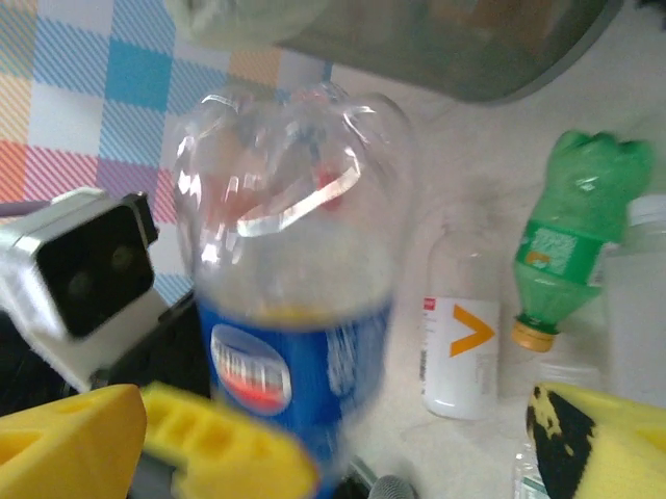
Left or right: which way must the jaws travel to line up with the green bottle seen at (595, 174)?
right

Quick one: is the white label seen at (459, 369) leftward of the tool tip?
no

From the fingertips, how far forward (along the gripper axis) is the green bottle seen at (595, 174)?
around 192 millimeters

Along the approach direction, how far must the gripper still advance to reach the white label seen at (459, 369)?
around 191 millimeters

